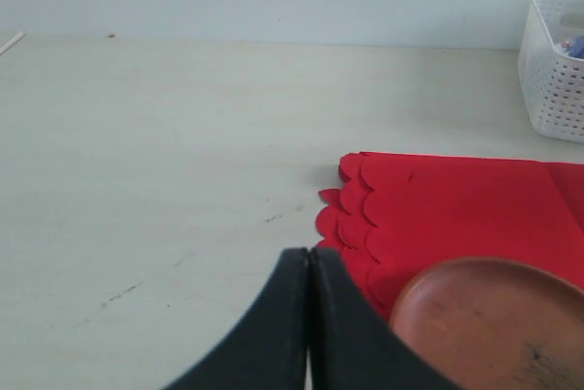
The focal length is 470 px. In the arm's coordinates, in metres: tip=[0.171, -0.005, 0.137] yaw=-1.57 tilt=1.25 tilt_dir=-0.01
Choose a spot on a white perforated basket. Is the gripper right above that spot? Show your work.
White perforated basket: at (571, 72)
Going straight down, the gripper lands: below the image
Error right in the image ≈ 0.241 m
Error up in the image ≈ 0.311 m
Image right, in the arm's axes = (cos(yaw), sin(yaw)) = (cos(-1.57), sin(-1.57)) = (0.001, -1.000)
Image up, in the arm's axes = (-sin(yaw), cos(yaw)) = (1.000, 0.001)
Move = error right * image right + error up * image up = 0.241 * (0.001, -1.000) + 0.311 * (1.000, 0.001) = (0.311, -0.241) m
Goal = tip + move = (0.171, -0.005) + (0.311, -0.241) = (0.482, -0.246) m
Distance to move = sqrt(0.311^2 + (-0.241)^2) = 0.393 m
Lined up (within 0.02 m)? 0.393 >= 0.02, so no
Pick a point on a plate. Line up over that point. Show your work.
Plate: at (503, 332)
Going straight down, the gripper lands: below the image
Error right in the image ≈ 0.121 m
Error up in the image ≈ 0.083 m
Image right, in the arm's axes = (cos(yaw), sin(yaw)) = (cos(-1.57), sin(-1.57)) = (0.001, -1.000)
Image up, in the arm's axes = (-sin(yaw), cos(yaw)) = (1.000, 0.001)
Move = error right * image right + error up * image up = 0.121 * (0.001, -1.000) + 0.083 * (1.000, 0.001) = (0.083, -0.121) m
Goal = tip + move = (0.171, -0.005) + (0.083, -0.121) = (0.254, -0.126) m
Distance to move = sqrt(0.083^2 + (-0.121)^2) = 0.147 m
Lined up to begin with (within 0.02 m)? 0.147 >= 0.02, so no
